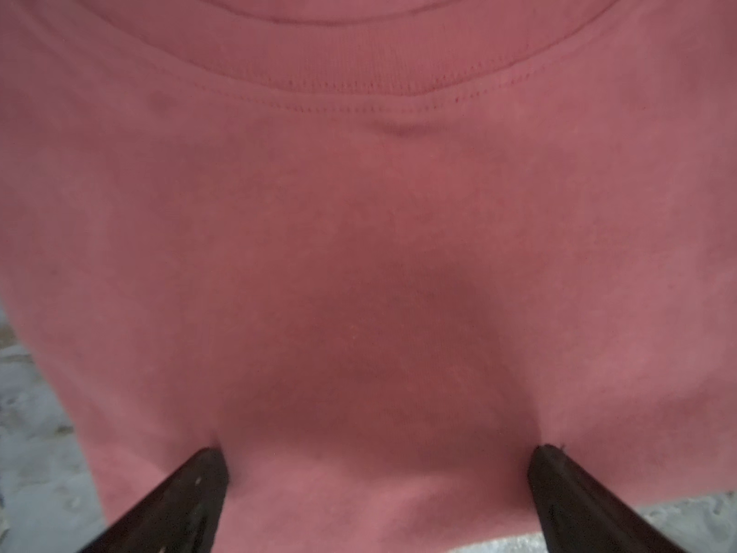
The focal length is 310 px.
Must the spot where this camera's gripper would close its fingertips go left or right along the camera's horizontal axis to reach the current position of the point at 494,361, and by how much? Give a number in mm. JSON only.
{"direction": "right", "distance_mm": 36}

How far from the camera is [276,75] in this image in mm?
93

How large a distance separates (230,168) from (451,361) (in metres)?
0.09

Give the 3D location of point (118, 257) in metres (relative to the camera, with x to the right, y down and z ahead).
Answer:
(-0.079, -0.006, 0.102)

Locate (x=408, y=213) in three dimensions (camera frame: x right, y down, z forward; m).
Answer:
(0.012, -0.018, 0.094)

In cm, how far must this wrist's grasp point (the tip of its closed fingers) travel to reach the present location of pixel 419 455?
1.4

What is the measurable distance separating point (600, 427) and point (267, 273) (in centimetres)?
11.6

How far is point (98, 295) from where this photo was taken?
4.07 inches

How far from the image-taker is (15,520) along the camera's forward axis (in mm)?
120

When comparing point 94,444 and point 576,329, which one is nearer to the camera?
point 576,329

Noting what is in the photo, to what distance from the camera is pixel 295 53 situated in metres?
0.09

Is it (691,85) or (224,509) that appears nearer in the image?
(691,85)

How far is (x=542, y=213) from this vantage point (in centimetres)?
8.9

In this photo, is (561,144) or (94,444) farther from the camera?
(94,444)

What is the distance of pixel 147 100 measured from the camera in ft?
0.32

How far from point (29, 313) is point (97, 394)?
3.3cm

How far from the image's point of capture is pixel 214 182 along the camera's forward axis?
98 mm

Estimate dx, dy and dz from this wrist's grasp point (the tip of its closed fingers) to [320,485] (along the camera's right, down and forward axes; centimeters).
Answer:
(-2.0, 1.2, 0.8)

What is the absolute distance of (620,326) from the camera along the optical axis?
9.1 centimetres

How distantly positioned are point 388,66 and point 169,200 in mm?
76

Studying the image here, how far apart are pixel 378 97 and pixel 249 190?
46 mm

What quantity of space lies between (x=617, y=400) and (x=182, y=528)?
0.415 feet

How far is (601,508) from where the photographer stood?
2.53 inches

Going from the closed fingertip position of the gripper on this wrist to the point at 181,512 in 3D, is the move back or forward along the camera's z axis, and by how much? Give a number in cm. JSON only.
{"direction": "back", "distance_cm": 2.1}

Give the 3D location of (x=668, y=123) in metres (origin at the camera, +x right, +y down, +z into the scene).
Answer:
(0.085, -0.040, 0.084)
